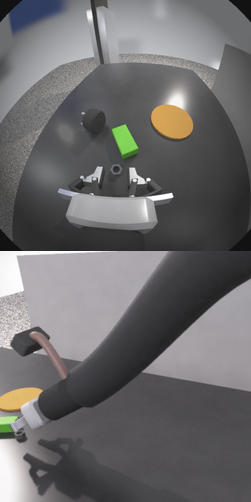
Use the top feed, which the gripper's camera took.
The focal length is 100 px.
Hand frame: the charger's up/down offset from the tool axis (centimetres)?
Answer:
up by 4.5
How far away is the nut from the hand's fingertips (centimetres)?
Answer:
2.9
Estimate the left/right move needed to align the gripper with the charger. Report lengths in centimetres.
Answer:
left by 4.1
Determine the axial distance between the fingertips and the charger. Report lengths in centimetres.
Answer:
6.7
